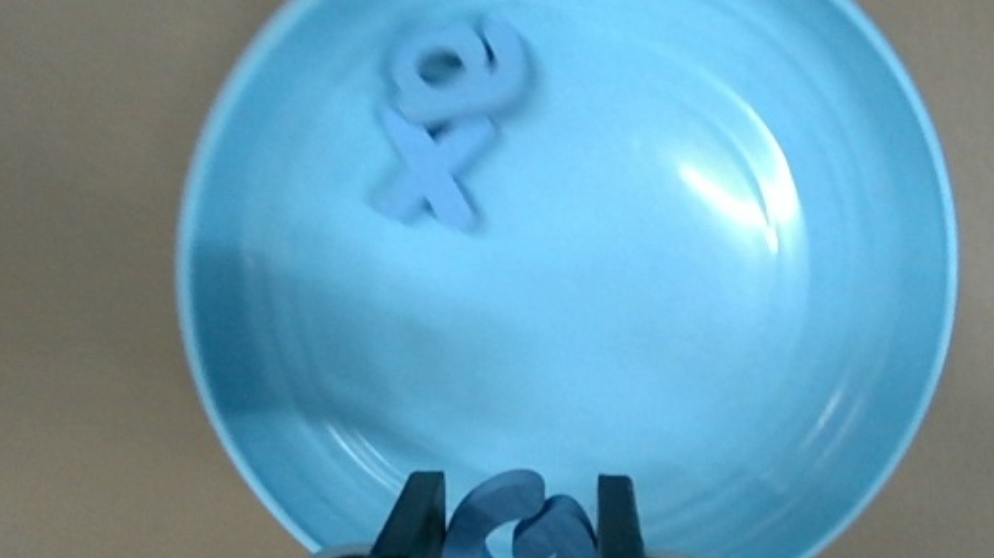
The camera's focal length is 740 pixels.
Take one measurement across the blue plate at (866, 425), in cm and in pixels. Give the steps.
Actual size ≈ 19.5 cm
Edge pixels: (185, 190), (957, 272)
Apparent size = √((957 − 185)² + (272 − 190)²) = 776 px
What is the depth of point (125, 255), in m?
0.207
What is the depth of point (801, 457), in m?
0.216
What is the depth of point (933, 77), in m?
0.208
